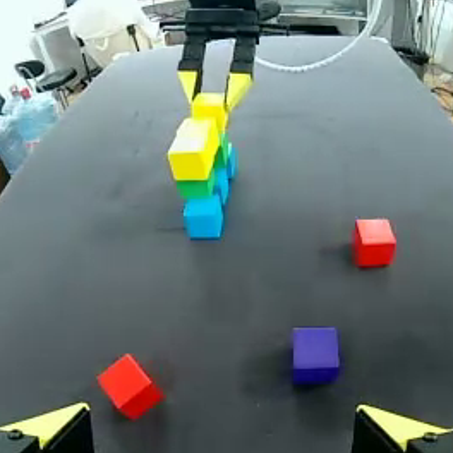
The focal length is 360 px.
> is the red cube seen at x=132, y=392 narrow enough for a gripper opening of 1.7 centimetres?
no
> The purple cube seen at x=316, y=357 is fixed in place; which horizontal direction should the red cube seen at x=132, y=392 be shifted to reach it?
right
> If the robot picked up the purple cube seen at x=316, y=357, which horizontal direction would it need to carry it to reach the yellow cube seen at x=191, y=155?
left
